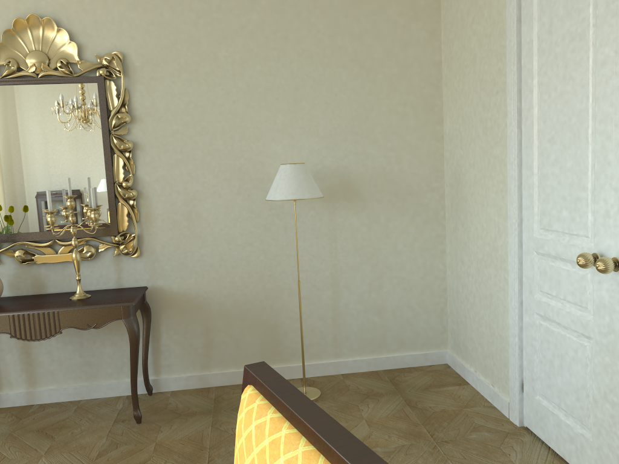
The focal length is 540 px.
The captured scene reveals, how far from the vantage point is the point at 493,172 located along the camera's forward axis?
3.17 m

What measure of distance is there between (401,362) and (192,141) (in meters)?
2.20

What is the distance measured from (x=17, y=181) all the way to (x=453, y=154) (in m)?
2.92

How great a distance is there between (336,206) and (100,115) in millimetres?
1697

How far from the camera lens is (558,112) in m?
2.52

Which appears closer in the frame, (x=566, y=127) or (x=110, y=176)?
(x=566, y=127)

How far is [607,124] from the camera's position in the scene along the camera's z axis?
219 cm

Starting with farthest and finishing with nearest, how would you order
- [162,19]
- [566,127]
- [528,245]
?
[162,19], [528,245], [566,127]

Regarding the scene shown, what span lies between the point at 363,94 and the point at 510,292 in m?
1.69

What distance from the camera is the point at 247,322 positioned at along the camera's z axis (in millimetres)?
3838

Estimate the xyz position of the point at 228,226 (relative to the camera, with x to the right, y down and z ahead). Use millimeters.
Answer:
(-568, -40, 3748)

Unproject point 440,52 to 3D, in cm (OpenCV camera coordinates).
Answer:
(94, -128, 382)

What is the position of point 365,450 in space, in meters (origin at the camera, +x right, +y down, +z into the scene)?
(0.08, 0.32, 0.78)

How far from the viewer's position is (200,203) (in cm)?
371

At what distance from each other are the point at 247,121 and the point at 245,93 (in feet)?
0.60

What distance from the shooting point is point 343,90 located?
148 inches

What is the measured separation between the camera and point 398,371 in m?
3.95

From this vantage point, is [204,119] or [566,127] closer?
[566,127]

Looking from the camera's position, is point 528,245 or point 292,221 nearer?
point 528,245

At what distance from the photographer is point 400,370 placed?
3971 millimetres

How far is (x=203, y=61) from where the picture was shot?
11.8 ft

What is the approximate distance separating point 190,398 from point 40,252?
1.41 m

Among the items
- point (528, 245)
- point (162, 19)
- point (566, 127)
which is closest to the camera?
point (566, 127)
